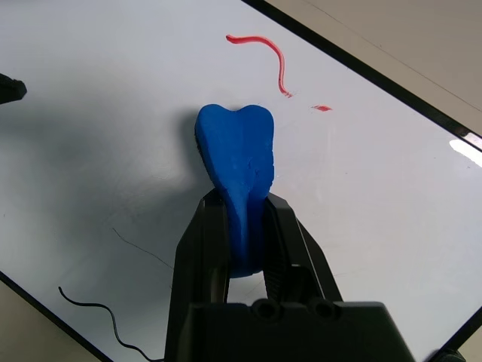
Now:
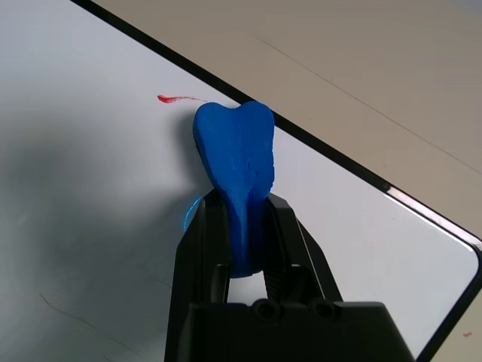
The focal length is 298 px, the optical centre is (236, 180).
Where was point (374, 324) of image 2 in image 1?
on the gripper
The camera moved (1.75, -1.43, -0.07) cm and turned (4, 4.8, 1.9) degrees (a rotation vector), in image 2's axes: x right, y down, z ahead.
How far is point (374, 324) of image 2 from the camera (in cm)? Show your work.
Match in image 1: it moves with the camera, so can't triangulate
Depth by eye ≈ 6.0 cm
